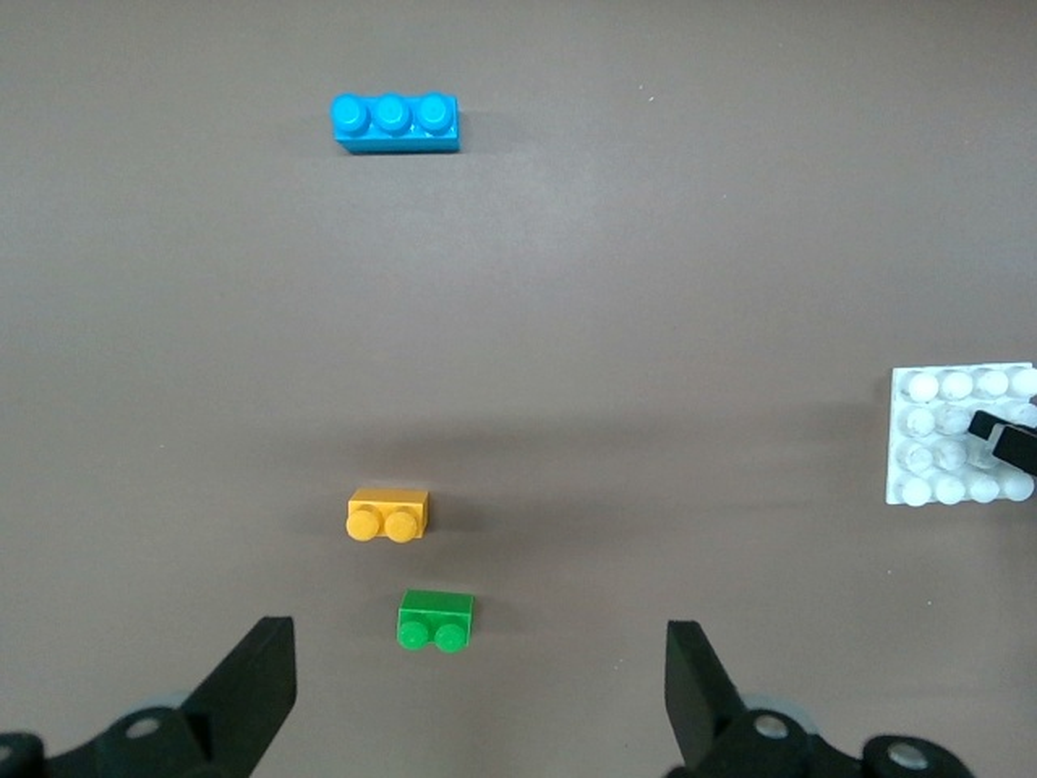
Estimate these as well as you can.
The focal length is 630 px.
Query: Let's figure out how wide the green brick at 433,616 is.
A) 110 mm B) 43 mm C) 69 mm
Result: B
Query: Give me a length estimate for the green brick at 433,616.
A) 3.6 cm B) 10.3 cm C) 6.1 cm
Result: C
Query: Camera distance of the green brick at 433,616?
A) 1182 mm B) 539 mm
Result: B
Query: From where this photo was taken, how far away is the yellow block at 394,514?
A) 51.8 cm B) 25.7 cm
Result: A
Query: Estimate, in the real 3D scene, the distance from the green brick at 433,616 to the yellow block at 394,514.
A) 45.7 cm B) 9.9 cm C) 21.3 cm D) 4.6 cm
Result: B
